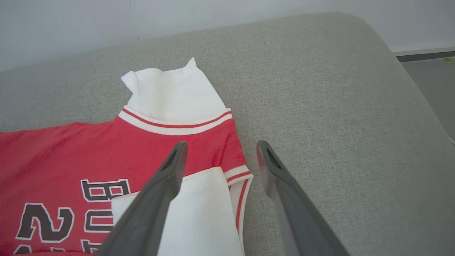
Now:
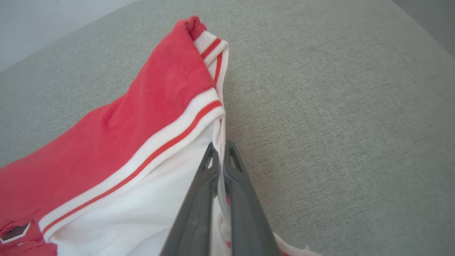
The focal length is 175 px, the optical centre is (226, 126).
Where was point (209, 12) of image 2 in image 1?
[275, 65]
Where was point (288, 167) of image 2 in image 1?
[323, 209]
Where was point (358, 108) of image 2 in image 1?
[378, 176]
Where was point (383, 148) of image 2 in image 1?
[390, 209]
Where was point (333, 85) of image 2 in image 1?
[363, 154]
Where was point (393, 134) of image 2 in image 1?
[398, 201]
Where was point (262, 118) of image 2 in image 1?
[309, 167]
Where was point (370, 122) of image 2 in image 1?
[384, 189]
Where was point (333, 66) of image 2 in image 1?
[365, 139]
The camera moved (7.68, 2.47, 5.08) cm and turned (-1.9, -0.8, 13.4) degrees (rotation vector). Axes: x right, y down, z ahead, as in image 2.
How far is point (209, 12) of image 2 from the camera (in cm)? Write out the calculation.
Match in image 1: (275, 65)
Lens distortion: small
Corrected for the turn = (275, 65) rotated by (1.9, 0.8, -13.4) degrees = (262, 48)
Parallax in x = 262 - 209 = 53 px
Pixels from centre = 262 - 226 = 36 px
Depth = (focal length * move right - pixels from centre * move ahead) / parallax = (175 * 7.68 - 36 * 5.08) / 53 = (1344 - 182.88) / 53 = 1161.12 / 53 = 21.9 cm
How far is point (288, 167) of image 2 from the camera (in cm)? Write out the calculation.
Match in image 1: (323, 209)
Lens distortion: small
Corrected for the turn = (323, 209) rotated by (1.9, 0.8, -13.4) degrees = (341, 178)
Parallax in x = 341 - 288 = 53 px
Pixels from centre = 341 - 226 = 115 px
Depth = (focal length * move right - pixels from centre * move ahead) / parallax = (175 * 7.68 - 115 * 5.08) / 53 = (1344 - 584.2) / 53 = 759.8 / 53 = 14.3 cm
